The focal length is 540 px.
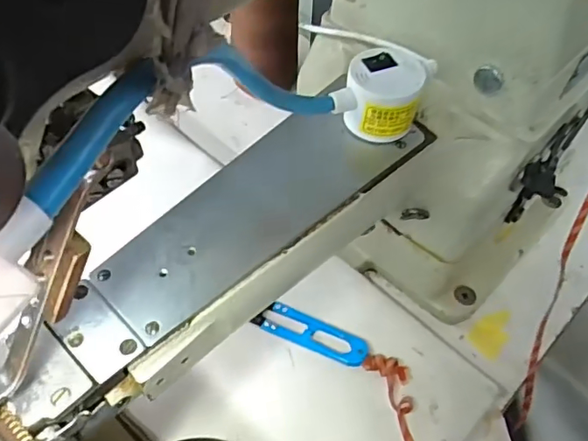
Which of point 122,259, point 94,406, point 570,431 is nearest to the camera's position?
point 94,406

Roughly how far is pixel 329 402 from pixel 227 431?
0.063 metres

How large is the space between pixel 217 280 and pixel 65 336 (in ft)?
0.204

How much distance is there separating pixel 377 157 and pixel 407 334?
0.474 feet

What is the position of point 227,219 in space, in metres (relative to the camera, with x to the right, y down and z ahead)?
(-0.030, -0.001, 0.240)

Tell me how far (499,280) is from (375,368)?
0.131 m

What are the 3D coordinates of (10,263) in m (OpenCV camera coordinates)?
(-0.053, 0.008, 0.101)

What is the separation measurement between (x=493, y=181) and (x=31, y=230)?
0.243 meters

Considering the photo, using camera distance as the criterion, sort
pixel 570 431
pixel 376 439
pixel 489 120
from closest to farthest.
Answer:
1. pixel 489 120
2. pixel 376 439
3. pixel 570 431

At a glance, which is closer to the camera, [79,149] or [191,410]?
[79,149]

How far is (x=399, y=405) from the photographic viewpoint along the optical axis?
323 millimetres

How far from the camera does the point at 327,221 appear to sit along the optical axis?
0.248 metres

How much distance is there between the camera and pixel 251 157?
0.848 feet

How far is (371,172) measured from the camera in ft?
0.853

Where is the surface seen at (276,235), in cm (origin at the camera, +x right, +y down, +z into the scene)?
(-0.8, 0.7, 23.9)

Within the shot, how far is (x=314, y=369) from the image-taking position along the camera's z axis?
0.340m

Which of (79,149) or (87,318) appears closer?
(79,149)

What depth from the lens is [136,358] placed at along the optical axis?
8.13 inches

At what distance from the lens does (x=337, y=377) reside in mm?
335

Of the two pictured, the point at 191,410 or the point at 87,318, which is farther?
the point at 191,410

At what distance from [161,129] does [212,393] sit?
0.786 ft

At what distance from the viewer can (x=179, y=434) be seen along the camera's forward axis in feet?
1.045

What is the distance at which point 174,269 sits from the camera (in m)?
0.227
